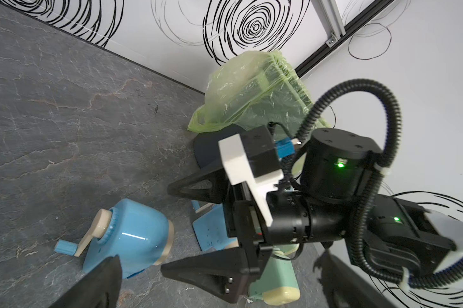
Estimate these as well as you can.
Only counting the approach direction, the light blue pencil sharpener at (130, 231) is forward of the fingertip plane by 9 centimeters.
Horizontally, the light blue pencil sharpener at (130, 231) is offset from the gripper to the left.
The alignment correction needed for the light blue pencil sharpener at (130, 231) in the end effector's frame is 9 centimeters left and 8 centimeters down.
